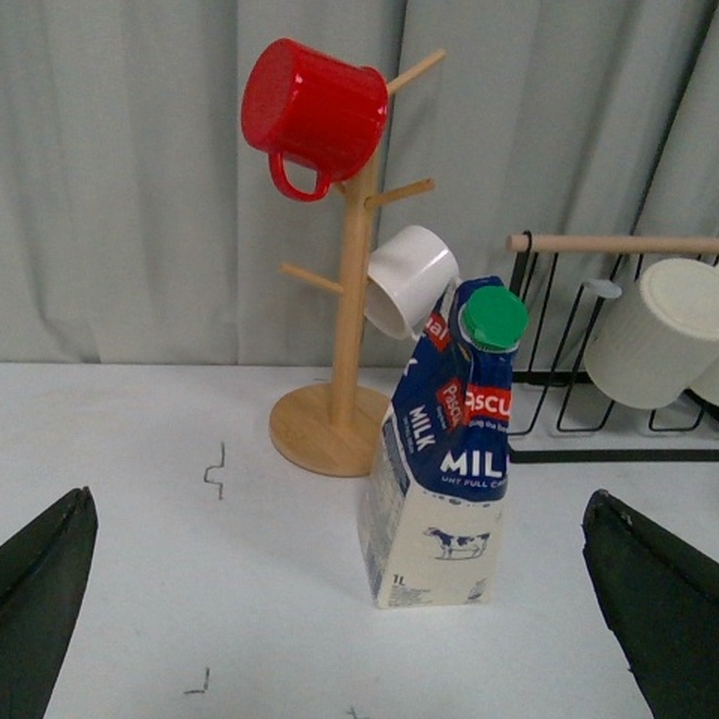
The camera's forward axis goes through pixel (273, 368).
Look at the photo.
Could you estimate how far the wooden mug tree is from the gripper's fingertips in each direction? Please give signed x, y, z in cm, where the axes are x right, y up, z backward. 3.6, -2.8, -41.5
